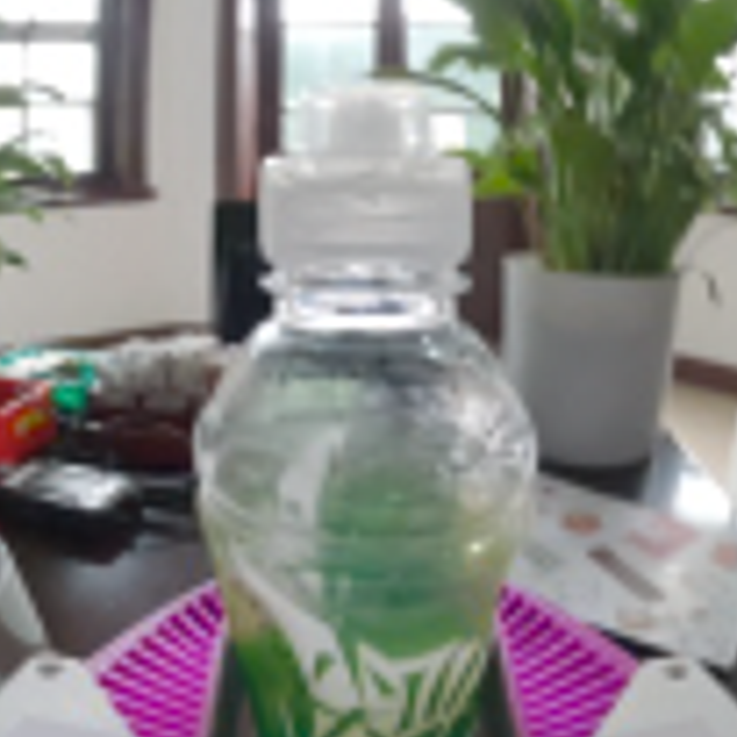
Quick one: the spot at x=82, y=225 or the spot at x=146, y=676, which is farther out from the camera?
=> The spot at x=82, y=225 is farther.
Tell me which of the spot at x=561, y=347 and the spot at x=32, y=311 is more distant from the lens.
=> The spot at x=32, y=311, it's more distant.
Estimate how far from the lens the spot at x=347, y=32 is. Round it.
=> It's 3.0 m away.
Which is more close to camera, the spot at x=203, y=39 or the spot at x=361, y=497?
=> The spot at x=361, y=497 is nearer the lens.
